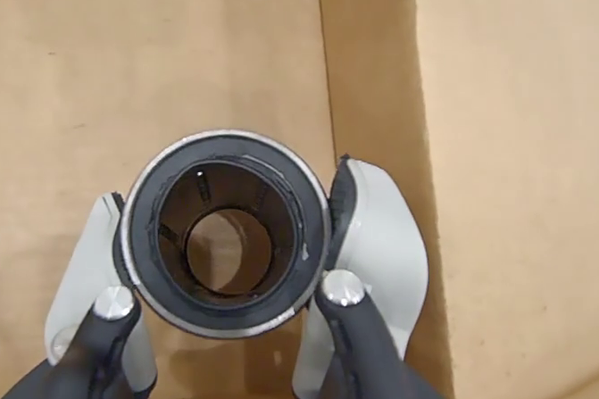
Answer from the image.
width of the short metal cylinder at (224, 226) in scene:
5.1 centimetres
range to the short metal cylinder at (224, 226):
18.1 centimetres
